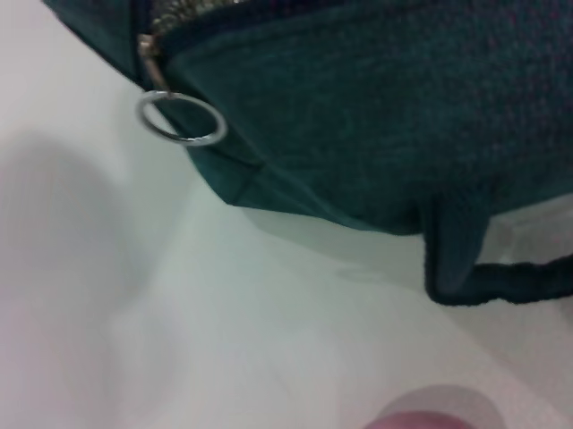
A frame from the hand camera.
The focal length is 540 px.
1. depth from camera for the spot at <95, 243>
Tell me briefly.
The distance from the camera to the spot at <95, 243> is 12 inches.
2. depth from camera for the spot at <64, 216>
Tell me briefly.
The distance from the camera to the spot at <64, 216> is 12 inches.
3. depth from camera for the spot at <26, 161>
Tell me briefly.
The distance from the camera to the spot at <26, 161> is 13 inches.
